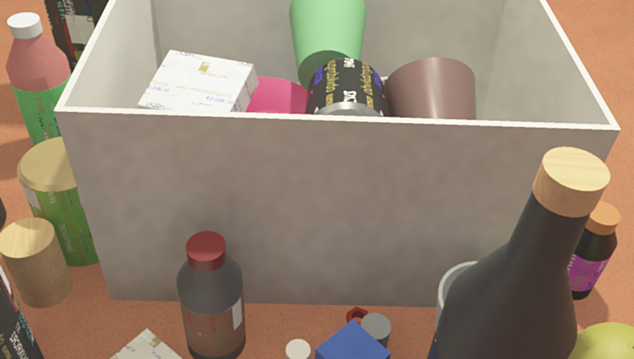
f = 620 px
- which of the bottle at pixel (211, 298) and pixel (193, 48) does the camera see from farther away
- Looks like pixel (193, 48).
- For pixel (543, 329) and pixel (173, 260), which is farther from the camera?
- It's pixel (173, 260).
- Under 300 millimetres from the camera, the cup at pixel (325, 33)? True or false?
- False.
